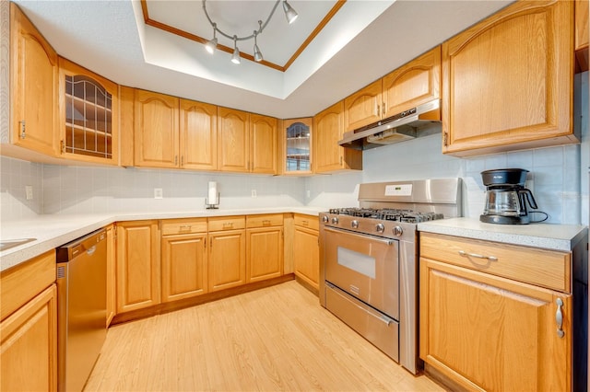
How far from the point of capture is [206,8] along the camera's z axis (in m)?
1.62

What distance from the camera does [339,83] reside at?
2018mm

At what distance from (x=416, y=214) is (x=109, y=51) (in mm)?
2455

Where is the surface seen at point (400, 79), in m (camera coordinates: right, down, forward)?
(0.83, -0.92, 1.74)

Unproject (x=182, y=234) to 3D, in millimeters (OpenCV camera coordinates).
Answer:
(-1073, 364, 2100)

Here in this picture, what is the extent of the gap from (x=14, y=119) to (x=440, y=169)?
109 inches

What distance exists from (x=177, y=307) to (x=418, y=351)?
6.71 ft

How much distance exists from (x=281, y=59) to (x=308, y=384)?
261 cm

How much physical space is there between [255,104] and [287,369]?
2.43 metres

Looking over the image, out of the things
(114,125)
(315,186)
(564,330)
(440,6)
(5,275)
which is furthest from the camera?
(315,186)

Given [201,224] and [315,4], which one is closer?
[315,4]

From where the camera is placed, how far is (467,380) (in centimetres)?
112

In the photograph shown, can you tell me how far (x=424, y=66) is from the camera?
1.58 meters

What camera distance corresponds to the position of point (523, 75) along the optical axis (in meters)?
1.16

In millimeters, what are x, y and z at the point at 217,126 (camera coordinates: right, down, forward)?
(-885, -791, 2510)

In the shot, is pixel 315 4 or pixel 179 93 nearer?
pixel 315 4

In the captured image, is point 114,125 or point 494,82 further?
point 114,125

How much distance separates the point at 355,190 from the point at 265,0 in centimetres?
190

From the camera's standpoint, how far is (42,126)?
145cm

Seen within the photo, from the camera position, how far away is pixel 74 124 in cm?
175

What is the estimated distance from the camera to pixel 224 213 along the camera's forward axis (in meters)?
2.29

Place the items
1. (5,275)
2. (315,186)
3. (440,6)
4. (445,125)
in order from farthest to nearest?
1. (315,186)
2. (445,125)
3. (440,6)
4. (5,275)

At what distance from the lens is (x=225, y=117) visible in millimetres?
2566
